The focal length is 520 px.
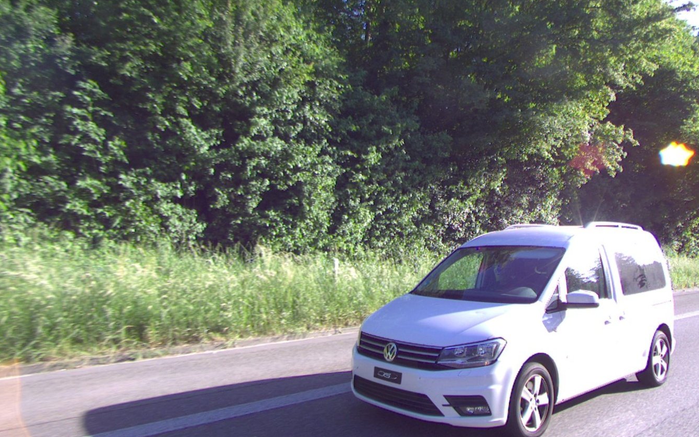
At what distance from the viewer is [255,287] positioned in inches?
361

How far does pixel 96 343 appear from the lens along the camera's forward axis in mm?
7045

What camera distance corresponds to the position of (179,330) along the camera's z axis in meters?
7.71

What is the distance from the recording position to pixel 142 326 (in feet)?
24.6

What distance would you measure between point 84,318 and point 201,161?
534 cm

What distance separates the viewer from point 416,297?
210 inches

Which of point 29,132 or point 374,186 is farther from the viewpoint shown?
point 374,186

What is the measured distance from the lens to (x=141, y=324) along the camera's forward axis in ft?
24.6

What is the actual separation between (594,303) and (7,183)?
9.94m

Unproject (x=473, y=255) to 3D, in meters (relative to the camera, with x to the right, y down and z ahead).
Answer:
(1.44, 0.41, 6.01)

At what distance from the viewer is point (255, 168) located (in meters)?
12.8

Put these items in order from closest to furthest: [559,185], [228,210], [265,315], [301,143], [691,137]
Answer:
[265,315] < [228,210] < [301,143] < [559,185] < [691,137]

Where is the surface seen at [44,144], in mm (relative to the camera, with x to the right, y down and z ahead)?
(-5954, -1382, 10412)

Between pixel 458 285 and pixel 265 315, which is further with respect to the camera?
pixel 265 315

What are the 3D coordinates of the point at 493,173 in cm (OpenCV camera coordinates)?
(519, -154, 1876)

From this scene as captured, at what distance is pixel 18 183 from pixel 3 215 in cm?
89

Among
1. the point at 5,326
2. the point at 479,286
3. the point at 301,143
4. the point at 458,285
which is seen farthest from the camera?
the point at 301,143

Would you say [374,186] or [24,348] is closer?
[24,348]

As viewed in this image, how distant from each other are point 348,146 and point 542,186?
1013 cm

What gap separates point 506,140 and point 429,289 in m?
14.0

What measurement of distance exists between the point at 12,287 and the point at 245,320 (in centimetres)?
324

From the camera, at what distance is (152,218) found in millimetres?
11207

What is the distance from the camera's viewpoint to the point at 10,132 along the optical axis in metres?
9.96
